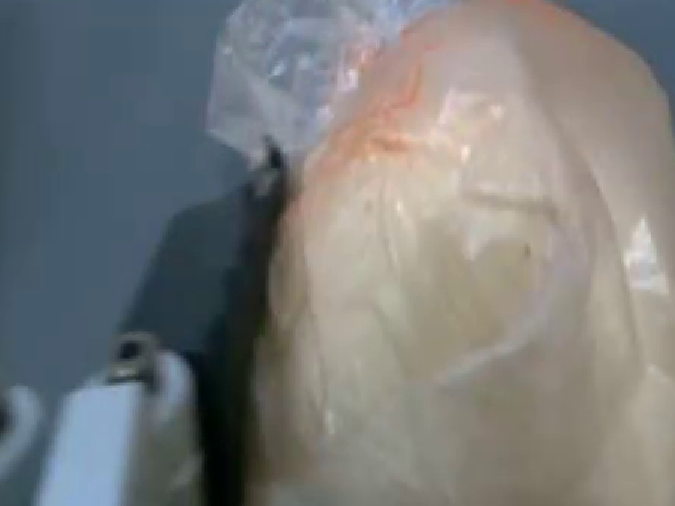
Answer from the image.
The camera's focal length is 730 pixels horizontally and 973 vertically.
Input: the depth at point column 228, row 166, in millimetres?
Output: 145 millimetres
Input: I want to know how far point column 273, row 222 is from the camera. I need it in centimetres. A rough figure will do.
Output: 11 centimetres
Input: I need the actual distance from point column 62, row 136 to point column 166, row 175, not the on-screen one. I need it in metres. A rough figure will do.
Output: 0.03 metres
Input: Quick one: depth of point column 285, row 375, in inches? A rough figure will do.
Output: 4 inches
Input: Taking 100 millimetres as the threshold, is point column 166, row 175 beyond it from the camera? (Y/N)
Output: Y
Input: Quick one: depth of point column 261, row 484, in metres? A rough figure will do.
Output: 0.10 metres
